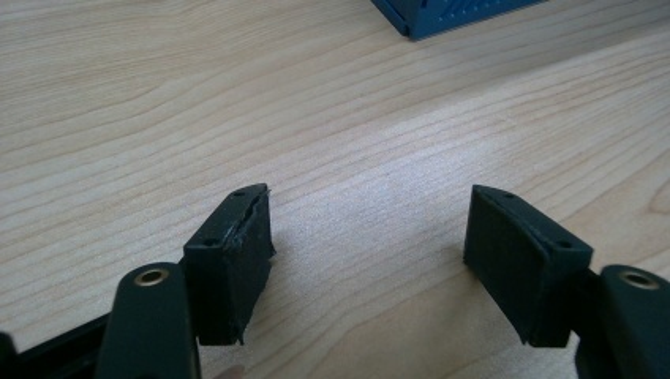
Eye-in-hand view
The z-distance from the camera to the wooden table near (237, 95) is 0.141m.
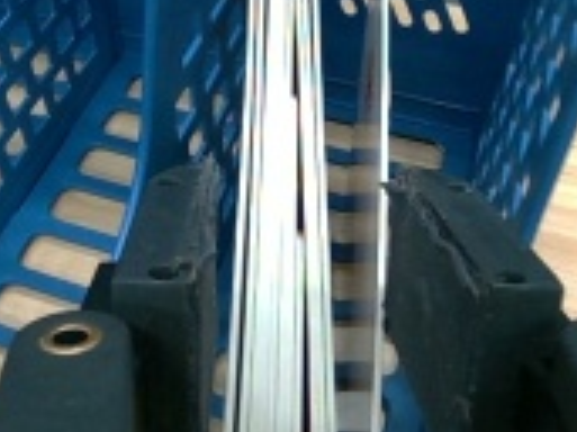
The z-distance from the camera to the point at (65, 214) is 0.280m.
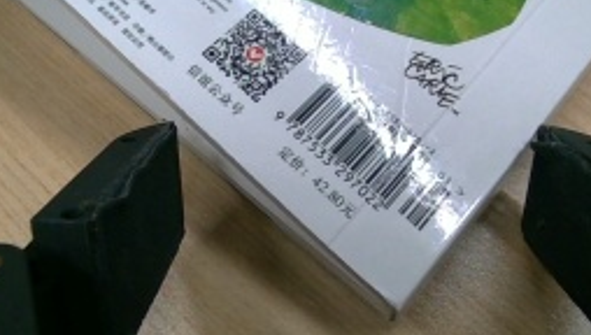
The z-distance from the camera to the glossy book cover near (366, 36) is 0.093m.
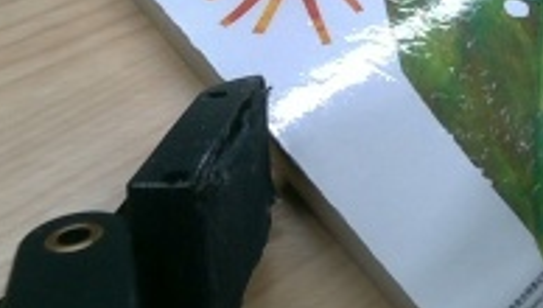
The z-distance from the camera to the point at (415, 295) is 0.093m.
